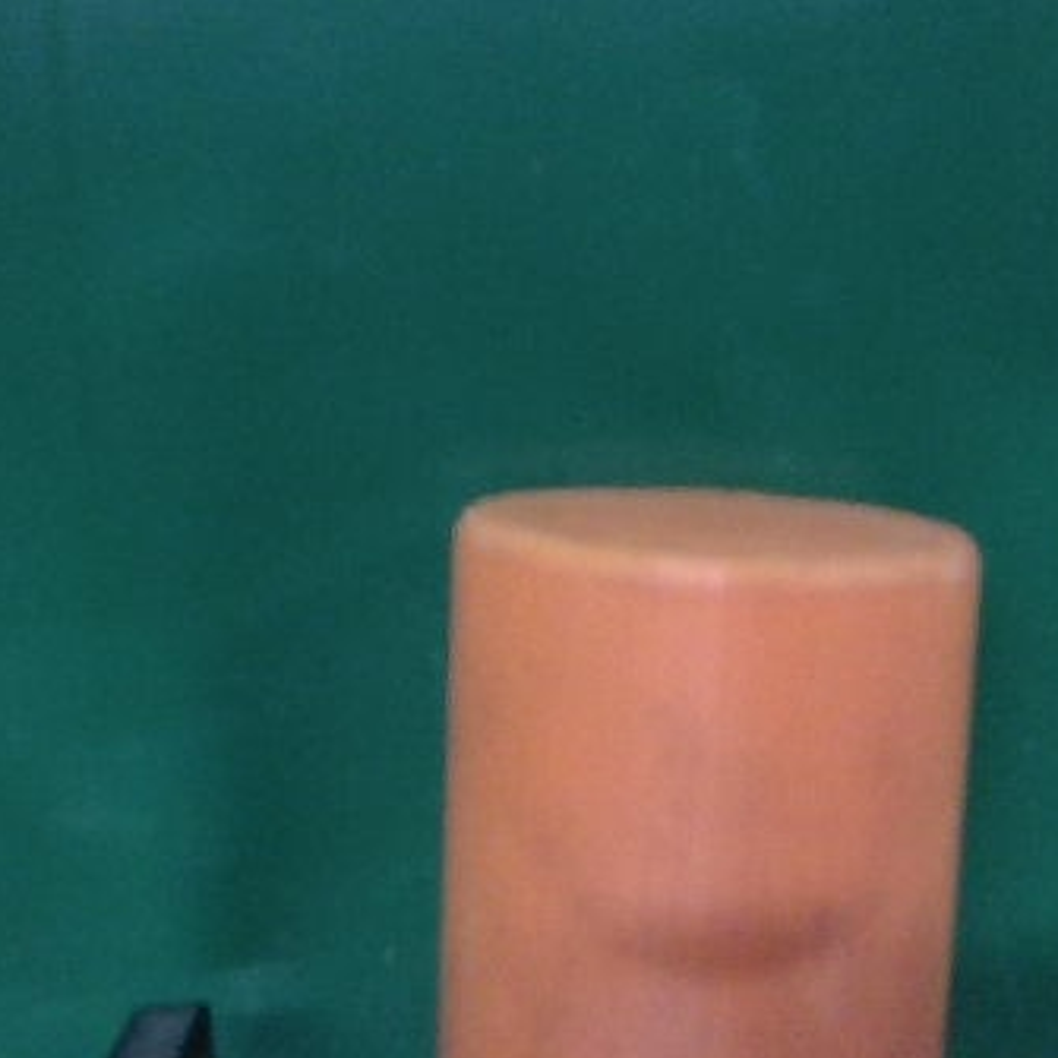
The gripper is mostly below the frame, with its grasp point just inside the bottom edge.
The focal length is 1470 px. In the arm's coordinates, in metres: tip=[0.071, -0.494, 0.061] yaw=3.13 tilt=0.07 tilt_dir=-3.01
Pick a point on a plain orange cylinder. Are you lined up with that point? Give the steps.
Plain orange cylinder: at (696, 847)
Spot straight below the gripper: (651, 1031)
Error right in the picture ≈ 0.001 m
Error up in the picture ≈ 0.031 m
Picture right, in the arm's axes = (cos(yaw), sin(yaw)) = (cos(3.13), sin(3.13)) = (-1.000, 0.012)
Picture up, in the arm's axes = (-sin(yaw), cos(yaw)) = (-0.012, -1.000)
Move = error right × picture right + error up × picture up = 0.001 × (-1.000, 0.012) + 0.031 × (-0.012, -1.000) = (-0.001, -0.031) m
Goal = tip + move = (0.071, -0.494) + (-0.001, -0.031) = (0.070, -0.525) m
Distance to move = √((-0.001)² + (-0.031)²) = 0.031 m
Lined up (within 0.02 m)? 0.031 ≥ 0.02, so no
